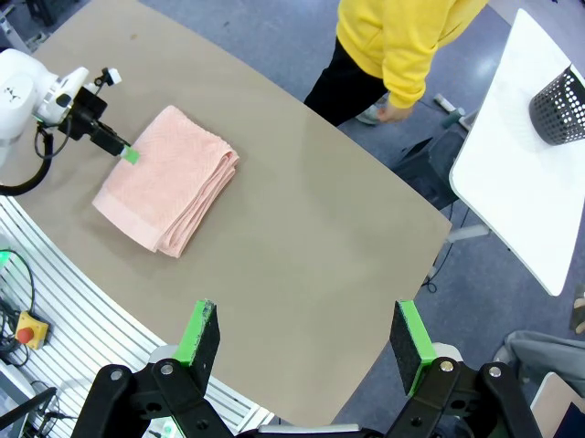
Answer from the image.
Is point 495,84 nearer than 38 centimeters to the camera or not? (yes/no) No
Is point 51,184 nearer than 90 centimeters to the camera or not? (yes/no) Yes
Is the towel at 169,187 nearer than 25 centimeters to the camera or not? (yes/no) No
Is point 343,398 nearer than 110 centimeters to the camera or not? (yes/no) Yes
Is point 331,268 nearer than 30 centimeters to the camera or not? (yes/no) No
Is point 379,388 nearer than 360 centimeters to the camera or not? (yes/no) Yes
Length of the straight line joining point 343,398 and the towel at 169,187? No need to be exact. Use a full sentence. The segment joining point 343,398 and the towel at 169,187 has a length of 57 centimeters.
How far away does point 132,21 sit from the point where this was shot? No need to be exact. Use a full sentence. In this image, the depth of point 132,21 is roughly 69 centimeters.
